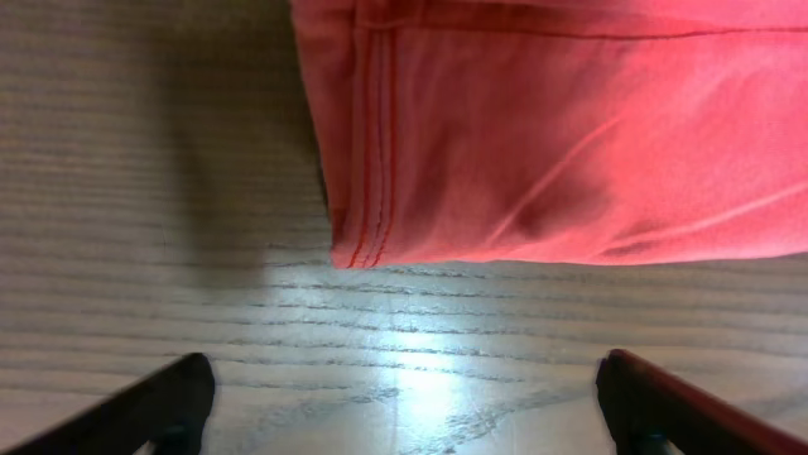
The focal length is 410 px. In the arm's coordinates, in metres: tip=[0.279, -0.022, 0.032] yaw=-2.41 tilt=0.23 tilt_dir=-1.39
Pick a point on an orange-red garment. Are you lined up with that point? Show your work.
Orange-red garment: at (551, 130)
Spot straight below the gripper: (387, 293)
Offset right in the image ≈ 0.048 m
Offset up in the image ≈ 0.055 m
Image right, in the arm's axes = (cos(yaw), sin(yaw)) = (cos(-2.41), sin(-2.41)) = (-0.744, -0.668)
Image up, in the arm's axes = (-sin(yaw), cos(yaw)) = (0.668, -0.744)
Move = offset right × image right + offset up × image up = 0.048 × (-0.744, -0.668) + 0.055 × (0.668, -0.744) = (0.001, -0.073) m
New position = tip + move = (0.279, -0.022) + (0.001, -0.073) = (0.280, -0.095) m
Length of the move = √(0.001² + (-0.073)²) = 0.073 m
Lined up (within 0.02 m)? 0.073 ≥ 0.02, so no
